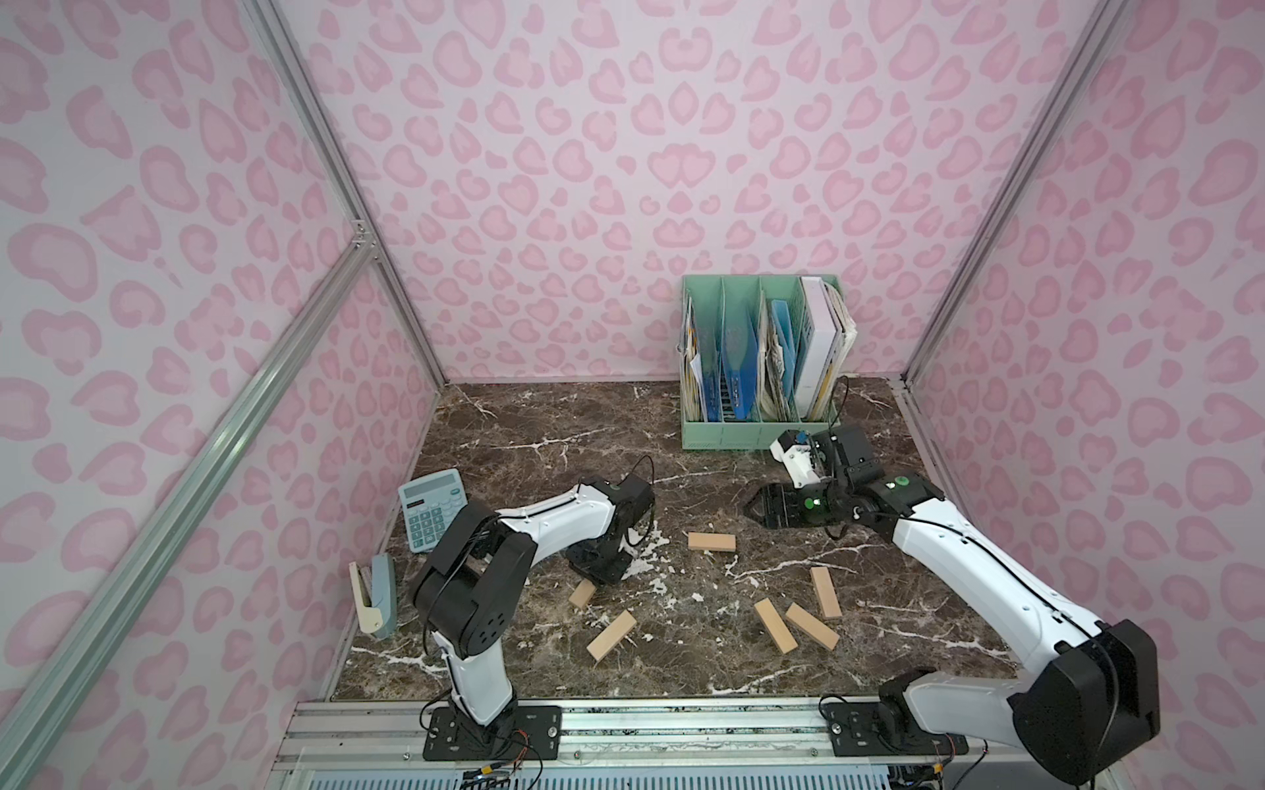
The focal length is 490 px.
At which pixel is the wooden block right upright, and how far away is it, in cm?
(826, 592), 88.4 cm
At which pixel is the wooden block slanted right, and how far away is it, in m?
(801, 617), 0.852 m
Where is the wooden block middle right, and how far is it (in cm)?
(771, 617), 85.3 cm
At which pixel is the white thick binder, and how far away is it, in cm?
(815, 390), 106.3 cm
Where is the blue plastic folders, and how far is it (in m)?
(734, 386), 1.185 m
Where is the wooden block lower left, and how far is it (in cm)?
(621, 624), 85.1 cm
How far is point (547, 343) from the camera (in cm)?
119.1
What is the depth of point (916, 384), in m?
1.26
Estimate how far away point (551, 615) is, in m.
0.87
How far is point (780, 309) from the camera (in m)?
1.01
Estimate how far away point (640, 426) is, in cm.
114.7
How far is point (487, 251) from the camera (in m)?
1.01
